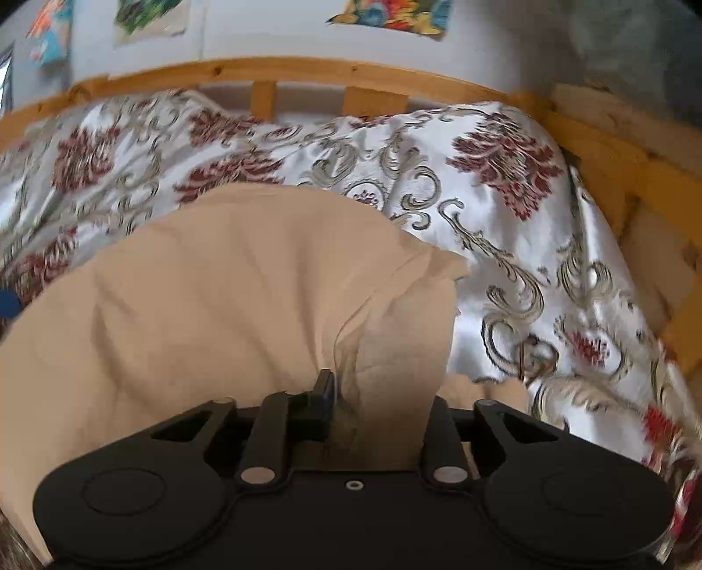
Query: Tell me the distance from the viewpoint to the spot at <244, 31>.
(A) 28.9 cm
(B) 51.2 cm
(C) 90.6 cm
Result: (B)
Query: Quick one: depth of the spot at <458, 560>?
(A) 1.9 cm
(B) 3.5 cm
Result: (B)
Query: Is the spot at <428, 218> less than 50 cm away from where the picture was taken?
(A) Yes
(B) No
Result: (A)
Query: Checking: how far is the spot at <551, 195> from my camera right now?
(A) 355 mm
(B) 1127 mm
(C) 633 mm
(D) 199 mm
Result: (A)
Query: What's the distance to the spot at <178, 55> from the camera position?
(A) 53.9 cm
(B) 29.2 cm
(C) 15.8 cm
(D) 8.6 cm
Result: (A)
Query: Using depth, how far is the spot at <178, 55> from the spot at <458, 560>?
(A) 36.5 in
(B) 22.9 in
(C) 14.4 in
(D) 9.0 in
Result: (A)
